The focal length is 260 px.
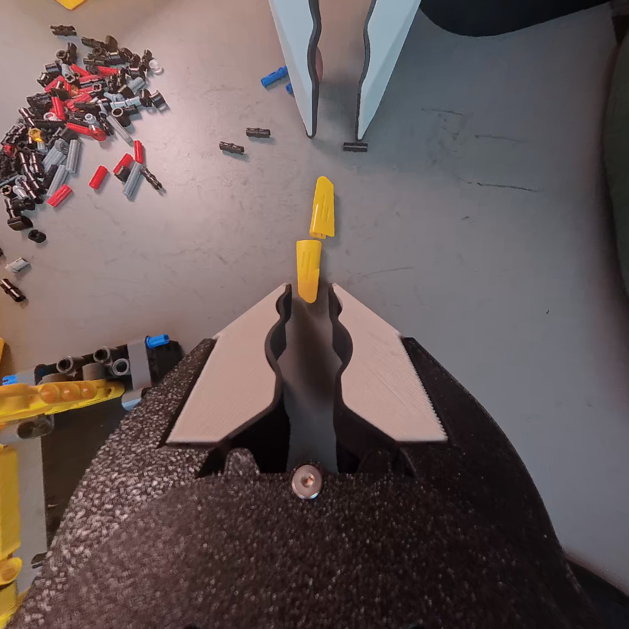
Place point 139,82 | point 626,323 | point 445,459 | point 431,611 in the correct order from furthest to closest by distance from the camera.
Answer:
point 139,82
point 626,323
point 445,459
point 431,611

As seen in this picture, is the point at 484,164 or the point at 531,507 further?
the point at 484,164

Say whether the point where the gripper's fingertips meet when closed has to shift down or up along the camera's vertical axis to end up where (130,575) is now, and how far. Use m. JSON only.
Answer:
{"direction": "down", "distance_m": 0.055}

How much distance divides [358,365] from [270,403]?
30 mm

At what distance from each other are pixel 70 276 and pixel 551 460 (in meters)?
0.292

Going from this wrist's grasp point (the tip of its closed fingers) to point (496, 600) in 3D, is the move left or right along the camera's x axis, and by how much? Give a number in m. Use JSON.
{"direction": "right", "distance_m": 0.027}

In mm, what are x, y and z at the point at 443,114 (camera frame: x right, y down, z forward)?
(90, -139, 183)

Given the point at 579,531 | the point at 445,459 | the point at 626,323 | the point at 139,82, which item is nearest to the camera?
the point at 445,459

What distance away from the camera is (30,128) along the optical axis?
176mm

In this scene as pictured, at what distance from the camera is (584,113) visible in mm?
182

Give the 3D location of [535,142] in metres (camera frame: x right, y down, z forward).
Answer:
(0.149, -0.116, 0.178)

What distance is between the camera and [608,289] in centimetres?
15.6

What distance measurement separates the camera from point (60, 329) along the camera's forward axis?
155 millimetres

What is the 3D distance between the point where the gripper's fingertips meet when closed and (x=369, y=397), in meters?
0.088

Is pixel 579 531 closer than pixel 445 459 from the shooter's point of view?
No

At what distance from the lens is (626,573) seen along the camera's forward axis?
0.127 m

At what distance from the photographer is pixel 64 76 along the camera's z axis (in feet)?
0.616

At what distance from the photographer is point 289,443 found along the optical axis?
141 millimetres

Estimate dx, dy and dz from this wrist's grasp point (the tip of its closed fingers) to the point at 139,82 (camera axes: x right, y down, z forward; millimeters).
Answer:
(-124, -150, 35)

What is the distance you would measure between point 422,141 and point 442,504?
207mm

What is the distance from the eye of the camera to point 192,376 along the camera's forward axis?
80 millimetres

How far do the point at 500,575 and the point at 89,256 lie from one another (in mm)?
223

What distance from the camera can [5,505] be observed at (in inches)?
4.04

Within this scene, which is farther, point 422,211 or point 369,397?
point 422,211

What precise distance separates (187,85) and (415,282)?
214 mm

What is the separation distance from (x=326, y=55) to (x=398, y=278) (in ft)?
0.587

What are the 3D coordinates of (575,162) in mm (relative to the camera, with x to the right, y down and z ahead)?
(172, -100, 174)
